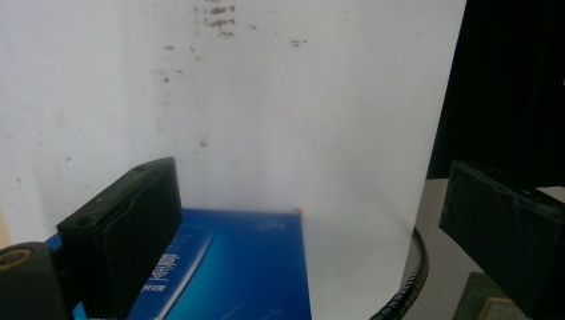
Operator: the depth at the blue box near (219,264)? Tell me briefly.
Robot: In camera coordinates, the blue box near (219,264) has a depth of 25.4 cm.
